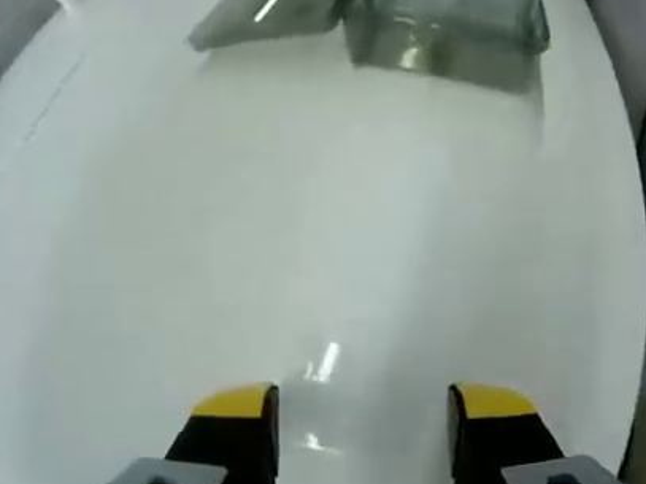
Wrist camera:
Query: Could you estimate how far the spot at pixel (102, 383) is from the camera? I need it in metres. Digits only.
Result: 0.154
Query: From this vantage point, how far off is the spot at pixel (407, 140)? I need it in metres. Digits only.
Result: 0.168
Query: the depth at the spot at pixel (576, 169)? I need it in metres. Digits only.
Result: 0.144
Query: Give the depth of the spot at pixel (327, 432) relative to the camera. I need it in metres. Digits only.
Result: 0.128
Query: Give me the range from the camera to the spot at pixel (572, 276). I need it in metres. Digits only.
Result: 0.127
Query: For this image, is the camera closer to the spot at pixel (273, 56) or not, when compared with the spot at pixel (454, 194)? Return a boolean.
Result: false
